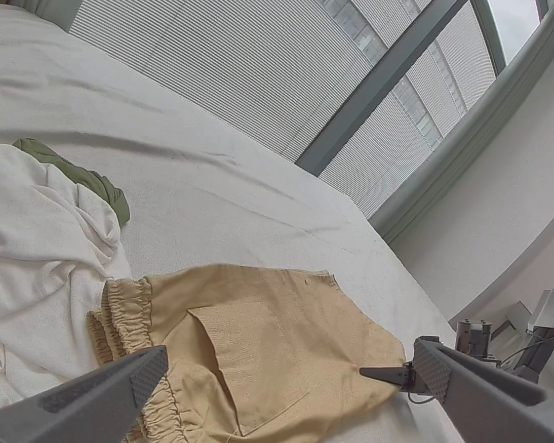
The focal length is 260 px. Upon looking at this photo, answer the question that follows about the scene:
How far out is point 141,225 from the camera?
0.320 m

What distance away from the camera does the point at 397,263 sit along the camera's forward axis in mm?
1136

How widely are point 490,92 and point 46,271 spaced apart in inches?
89.98

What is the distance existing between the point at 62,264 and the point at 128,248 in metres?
0.118

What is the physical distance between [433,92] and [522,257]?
1.306 m

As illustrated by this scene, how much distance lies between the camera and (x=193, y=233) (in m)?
0.380

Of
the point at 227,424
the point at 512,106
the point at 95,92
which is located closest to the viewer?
the point at 227,424

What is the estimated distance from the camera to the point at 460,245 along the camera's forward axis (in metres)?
1.678

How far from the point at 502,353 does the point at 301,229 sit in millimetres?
2368

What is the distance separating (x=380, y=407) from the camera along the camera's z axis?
33.3 cm

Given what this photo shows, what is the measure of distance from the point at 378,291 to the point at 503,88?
1.867 meters

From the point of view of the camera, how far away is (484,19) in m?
1.140

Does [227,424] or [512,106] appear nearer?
[227,424]

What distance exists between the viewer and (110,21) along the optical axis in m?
0.752

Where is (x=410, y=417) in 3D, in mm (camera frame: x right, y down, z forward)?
(223, 333, 349)

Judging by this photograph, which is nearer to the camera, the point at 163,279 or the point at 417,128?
the point at 163,279

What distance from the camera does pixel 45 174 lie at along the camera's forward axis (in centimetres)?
21.7

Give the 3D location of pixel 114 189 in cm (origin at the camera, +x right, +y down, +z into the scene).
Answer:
(-20.3, -3.9, 29.7)

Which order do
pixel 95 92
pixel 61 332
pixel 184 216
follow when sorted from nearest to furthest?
pixel 61 332 → pixel 184 216 → pixel 95 92

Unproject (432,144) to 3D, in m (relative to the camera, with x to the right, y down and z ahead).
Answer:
(1.113, -0.555, 1.661)

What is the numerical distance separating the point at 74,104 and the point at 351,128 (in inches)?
50.10

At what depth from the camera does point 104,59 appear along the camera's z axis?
65.9 centimetres
